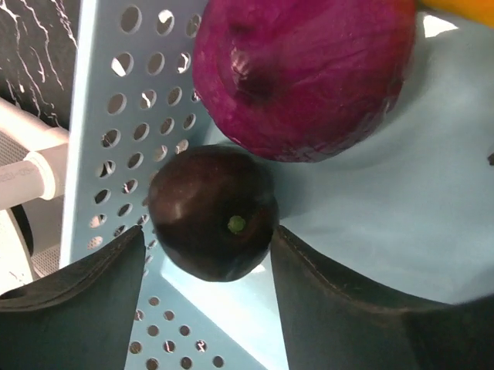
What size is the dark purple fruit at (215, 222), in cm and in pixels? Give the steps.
Actual size ≈ 5.8 cm
Edges: (201, 146), (226, 280)
Size in pixels = √((226 - 201)² + (280 - 146)²) = 136 px
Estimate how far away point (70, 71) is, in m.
0.243
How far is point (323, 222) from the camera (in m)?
0.165
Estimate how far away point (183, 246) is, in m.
0.134
